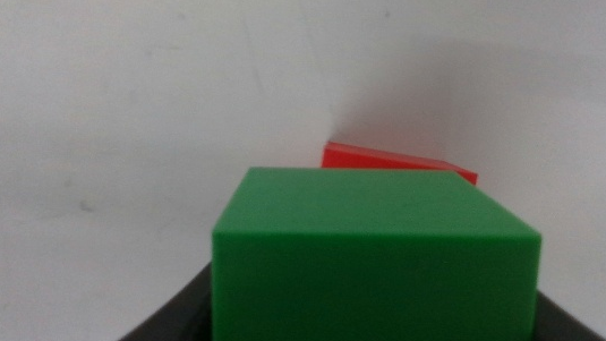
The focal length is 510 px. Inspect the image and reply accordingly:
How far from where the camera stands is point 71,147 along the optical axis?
0.215m

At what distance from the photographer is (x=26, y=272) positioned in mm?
224

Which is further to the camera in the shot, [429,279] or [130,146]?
[130,146]

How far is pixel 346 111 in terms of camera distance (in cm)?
20.7

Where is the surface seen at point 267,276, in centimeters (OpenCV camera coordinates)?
(-0.6, 1.8, 8.7)

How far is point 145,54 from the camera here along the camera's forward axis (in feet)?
0.684

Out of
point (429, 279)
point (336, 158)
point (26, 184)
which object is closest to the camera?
point (429, 279)

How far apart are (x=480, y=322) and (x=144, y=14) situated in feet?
0.572

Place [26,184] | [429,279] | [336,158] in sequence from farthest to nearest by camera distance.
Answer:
1. [26,184]
2. [336,158]
3. [429,279]

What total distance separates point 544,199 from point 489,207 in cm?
11.6

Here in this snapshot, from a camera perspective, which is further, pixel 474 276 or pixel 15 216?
pixel 15 216

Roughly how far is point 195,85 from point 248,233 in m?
0.135

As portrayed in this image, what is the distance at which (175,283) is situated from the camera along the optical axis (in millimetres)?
222

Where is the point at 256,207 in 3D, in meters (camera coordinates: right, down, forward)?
(-0.009, 0.008, 0.104)

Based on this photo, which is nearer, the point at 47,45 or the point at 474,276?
the point at 474,276

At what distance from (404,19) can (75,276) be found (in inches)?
6.83

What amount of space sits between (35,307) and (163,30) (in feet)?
0.427

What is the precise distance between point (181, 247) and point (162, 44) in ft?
0.275

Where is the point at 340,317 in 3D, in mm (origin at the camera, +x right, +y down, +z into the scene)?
(6, 25, 88)

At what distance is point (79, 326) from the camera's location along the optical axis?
0.742 feet

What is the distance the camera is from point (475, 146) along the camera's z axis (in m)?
0.207

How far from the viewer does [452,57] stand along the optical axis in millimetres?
202

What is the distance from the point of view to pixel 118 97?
0.211 m
